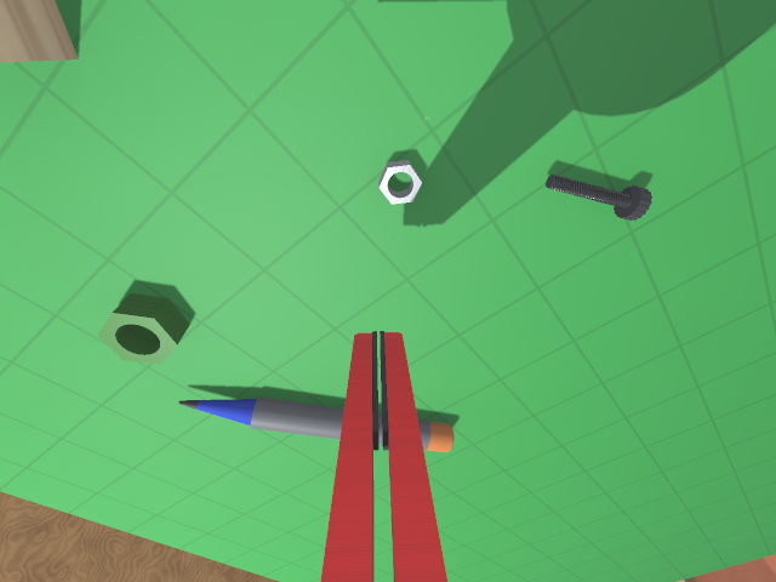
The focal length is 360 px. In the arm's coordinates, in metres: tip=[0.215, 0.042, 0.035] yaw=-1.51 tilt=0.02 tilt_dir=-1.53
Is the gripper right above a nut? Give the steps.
Nut: pixel (405, 193)
Where the gripper would land: (374, 267)
Error right in the image: about 0.012 m
Error up in the image: about 0.032 m
Image right, in the arm's axes = (cos(yaw), sin(yaw)) = (cos(-1.51), sin(-1.51)) = (0.061, -0.998)
Image up, in the arm's axes = (-sin(yaw), cos(yaw)) = (0.998, 0.061)
Move = error right * image right + error up * image up = 0.012 * (0.061, -0.998) + 0.032 * (0.998, 0.061) = (0.033, -0.010) m
Target = tip + move = (0.215, 0.042) + (0.033, -0.010) = (0.248, 0.032) m
Length of the move = sqrt(0.033^2 + (-0.010)^2) = 0.034 m
Lined up (within 0.02 m)? 0.034 >= 0.02, so no
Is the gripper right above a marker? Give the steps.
Marker: pixel (308, 420)
Where the gripper would land: (374, 267)
Error right in the image: about -0.036 m
Error up in the image: about -0.081 m
Image right, in the arm's axes = (cos(yaw), sin(yaw)) = (cos(-1.51), sin(-1.51)) = (0.061, -0.998)
Image up, in the arm's axes = (-sin(yaw), cos(yaw)) = (0.998, 0.061)
Move = error right * image right + error up * image up = -0.036 * (0.061, -0.998) + (-0.081) * (0.998, 0.061) = (-0.083, 0.031) m
Target = tip + move = (0.215, 0.042) + (-0.083, 0.031) = (0.132, 0.073) m
Length of the move = sqrt((-0.083)^2 + 0.031^2) = 0.089 m
Lined up (within 0.02 m)? 0.089 >= 0.02, so no
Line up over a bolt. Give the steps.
Bolt: pixel (623, 201)
Where the gripper would land: (374, 267)
Error right in the image: about 0.091 m
Error up in the image: about 0.029 m
Image right, in the arm's axes = (cos(yaw), sin(yaw)) = (cos(-1.51), sin(-1.51)) = (0.061, -0.998)
Image up, in the arm's axes = (-sin(yaw), cos(yaw)) = (0.998, 0.061)
Move = error right * image right + error up * image up = 0.091 * (0.061, -0.998) + 0.029 * (0.998, 0.061) = (0.034, -0.089) m
Target = tip + move = (0.215, 0.042) + (0.034, -0.089) = (0.249, -0.047) m
Length of the move = sqrt(0.034^2 + (-0.089)^2) = 0.095 m
Lined up before moving (within 0.02 m)? 0.095 >= 0.02, so no
